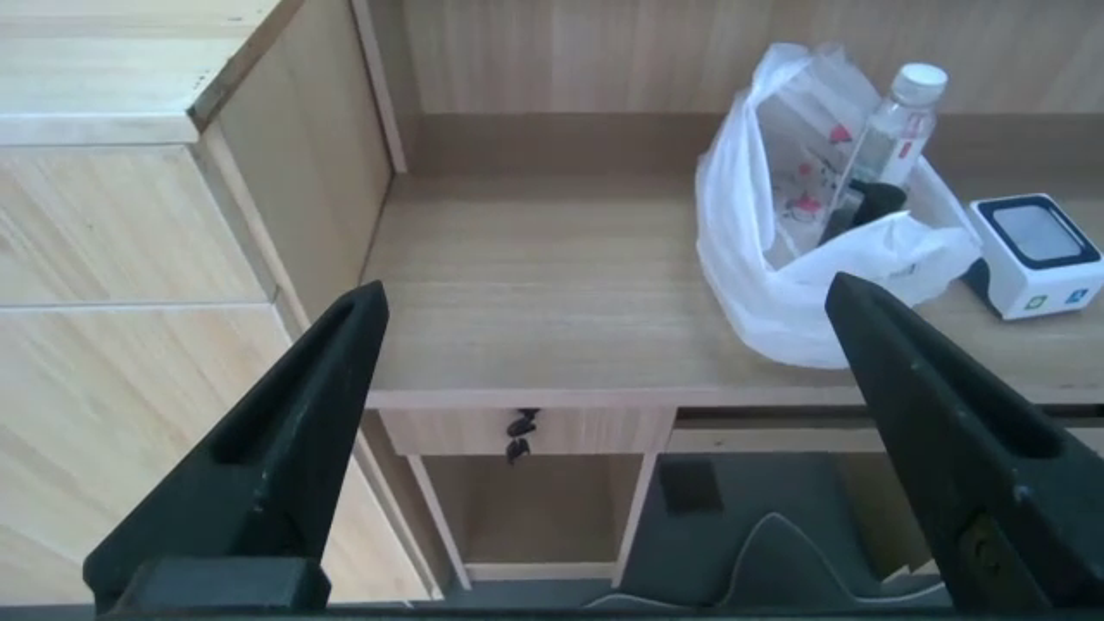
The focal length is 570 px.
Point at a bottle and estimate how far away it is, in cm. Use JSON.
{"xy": [899, 128], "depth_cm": 48.4}
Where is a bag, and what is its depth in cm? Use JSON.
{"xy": [784, 145], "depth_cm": 60.8}
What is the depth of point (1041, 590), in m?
0.071
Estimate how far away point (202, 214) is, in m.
0.334
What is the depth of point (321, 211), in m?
0.456
